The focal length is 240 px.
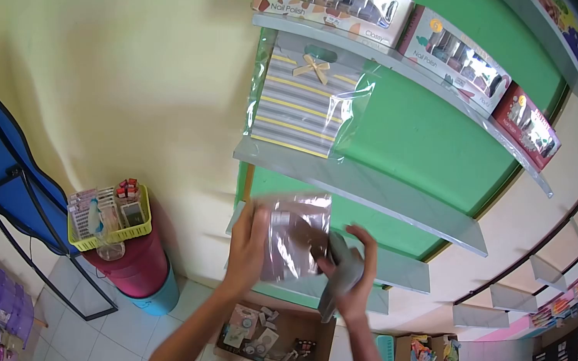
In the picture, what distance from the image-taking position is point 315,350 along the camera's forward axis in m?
1.046

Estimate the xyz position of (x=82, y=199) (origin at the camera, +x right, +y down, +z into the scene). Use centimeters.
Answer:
(-62.9, 3.8, 52.3)

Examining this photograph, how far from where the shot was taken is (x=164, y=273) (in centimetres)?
83.5

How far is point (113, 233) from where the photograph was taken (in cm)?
52.4

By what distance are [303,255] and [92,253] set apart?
673 mm

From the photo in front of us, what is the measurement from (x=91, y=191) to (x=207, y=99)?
19.15 inches

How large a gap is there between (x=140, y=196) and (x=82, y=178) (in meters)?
0.428

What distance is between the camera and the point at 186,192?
2.243ft

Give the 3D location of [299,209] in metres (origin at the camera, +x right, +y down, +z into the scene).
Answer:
(0.013, 0.033, 0.275)

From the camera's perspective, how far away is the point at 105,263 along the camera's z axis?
1.767 ft

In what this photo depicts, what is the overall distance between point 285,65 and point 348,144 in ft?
0.607

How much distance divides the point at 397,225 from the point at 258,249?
0.476 meters

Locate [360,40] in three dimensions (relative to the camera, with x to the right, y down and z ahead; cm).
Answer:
(10.5, -20.1, 28.5)

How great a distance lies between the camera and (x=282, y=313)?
1170 millimetres

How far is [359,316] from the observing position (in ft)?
0.900

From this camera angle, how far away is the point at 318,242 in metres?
0.294

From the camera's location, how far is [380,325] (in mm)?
1125
